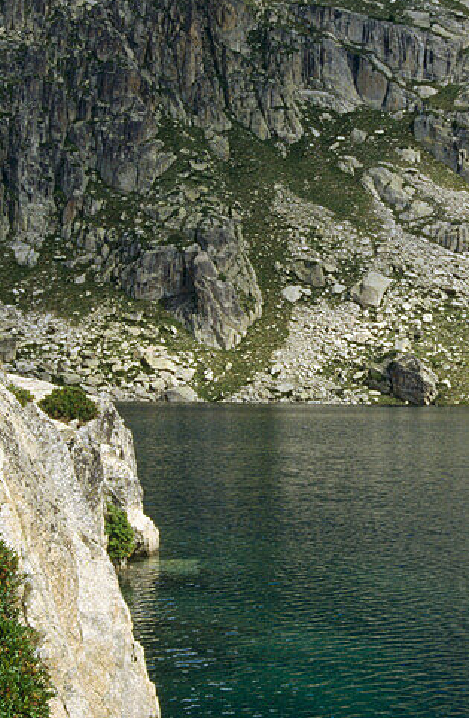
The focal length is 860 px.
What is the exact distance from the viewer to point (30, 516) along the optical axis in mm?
20128

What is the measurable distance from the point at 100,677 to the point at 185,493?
40107 mm

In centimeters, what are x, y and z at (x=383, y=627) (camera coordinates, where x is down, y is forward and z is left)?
(1135, 3493, -624)

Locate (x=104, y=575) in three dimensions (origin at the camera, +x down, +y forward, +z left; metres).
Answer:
(6.83, 26.78, 3.96)

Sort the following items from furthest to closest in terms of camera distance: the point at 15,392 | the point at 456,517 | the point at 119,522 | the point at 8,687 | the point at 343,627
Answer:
the point at 456,517
the point at 119,522
the point at 343,627
the point at 15,392
the point at 8,687

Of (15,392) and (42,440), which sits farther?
(15,392)

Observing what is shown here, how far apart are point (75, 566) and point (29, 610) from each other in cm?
520

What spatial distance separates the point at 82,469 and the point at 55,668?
1610 cm

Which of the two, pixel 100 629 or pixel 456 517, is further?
pixel 456 517

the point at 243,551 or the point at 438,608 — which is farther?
the point at 243,551

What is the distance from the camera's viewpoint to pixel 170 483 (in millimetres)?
69770

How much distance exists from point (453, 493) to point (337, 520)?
13.0m

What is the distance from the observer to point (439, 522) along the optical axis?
5405cm

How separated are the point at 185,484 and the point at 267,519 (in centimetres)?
1415

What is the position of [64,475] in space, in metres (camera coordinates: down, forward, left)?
(3.49, 25.23, 4.85)

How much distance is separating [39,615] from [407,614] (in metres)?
22.7

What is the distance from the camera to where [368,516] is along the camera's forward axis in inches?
2219

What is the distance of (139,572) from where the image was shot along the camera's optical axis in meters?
45.4

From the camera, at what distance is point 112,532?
45.2 m

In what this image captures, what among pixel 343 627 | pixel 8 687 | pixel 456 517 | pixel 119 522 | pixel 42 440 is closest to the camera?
pixel 8 687

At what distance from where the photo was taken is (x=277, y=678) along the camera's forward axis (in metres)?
30.3

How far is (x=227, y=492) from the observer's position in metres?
65.7

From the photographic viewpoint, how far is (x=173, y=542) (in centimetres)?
5126
